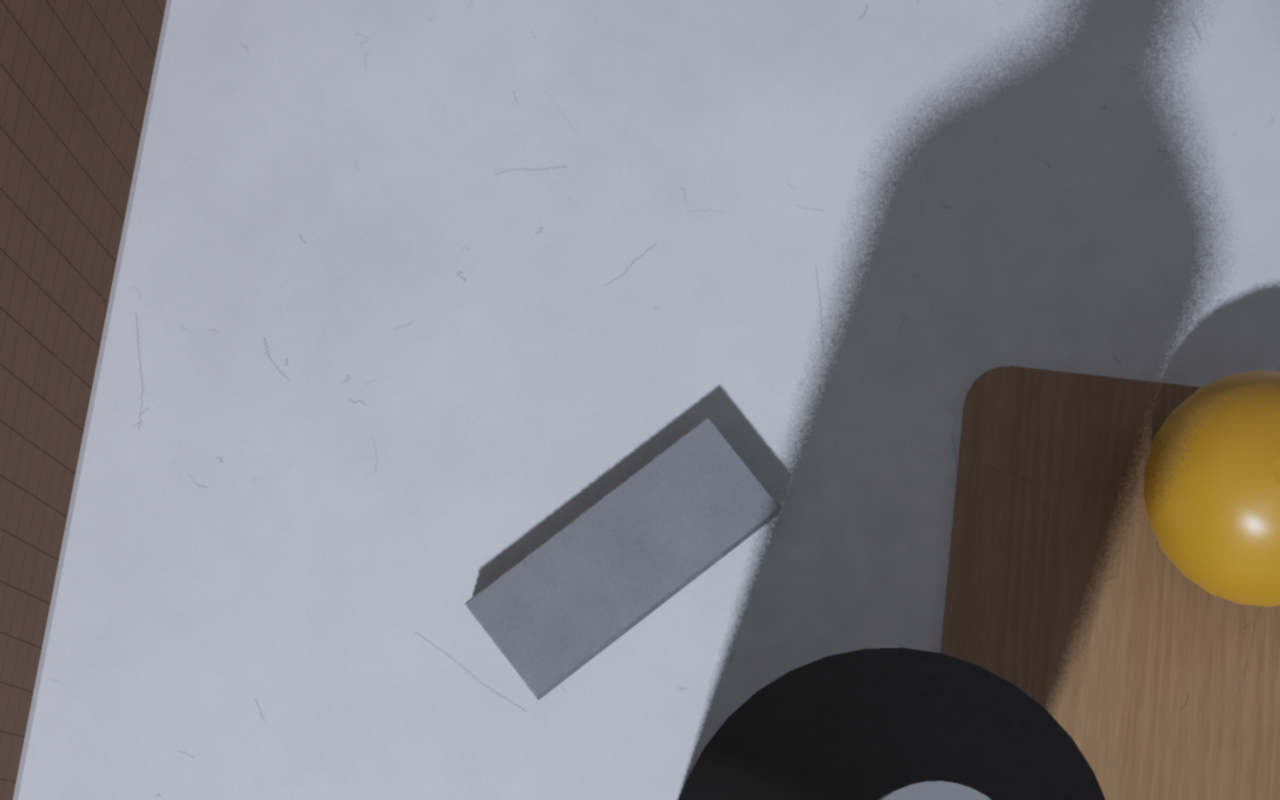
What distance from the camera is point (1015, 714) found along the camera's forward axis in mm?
501

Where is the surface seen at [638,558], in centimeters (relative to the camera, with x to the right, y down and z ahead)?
(0.0, 4.5, 73.6)

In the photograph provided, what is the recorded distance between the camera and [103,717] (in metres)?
0.745

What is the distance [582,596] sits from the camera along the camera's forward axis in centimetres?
73.4

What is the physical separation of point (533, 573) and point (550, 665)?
0.026 meters

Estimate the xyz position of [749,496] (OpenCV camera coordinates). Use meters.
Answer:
(0.031, 0.027, 0.739)

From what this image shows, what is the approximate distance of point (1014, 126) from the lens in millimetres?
776

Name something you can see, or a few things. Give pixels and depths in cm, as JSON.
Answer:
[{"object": "block", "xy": [623, 558], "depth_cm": 73.6}]

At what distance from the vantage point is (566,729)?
0.744 m

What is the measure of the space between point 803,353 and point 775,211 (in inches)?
1.71

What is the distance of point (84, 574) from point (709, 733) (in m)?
0.185

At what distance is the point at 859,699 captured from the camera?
49.3cm

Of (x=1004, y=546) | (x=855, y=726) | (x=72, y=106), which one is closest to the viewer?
(x=855, y=726)

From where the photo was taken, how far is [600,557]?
73.6 cm

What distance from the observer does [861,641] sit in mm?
749

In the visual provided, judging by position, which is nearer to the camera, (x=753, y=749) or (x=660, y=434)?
(x=753, y=749)

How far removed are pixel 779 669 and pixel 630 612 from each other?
0.048 m

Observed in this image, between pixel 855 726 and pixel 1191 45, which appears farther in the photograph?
pixel 1191 45
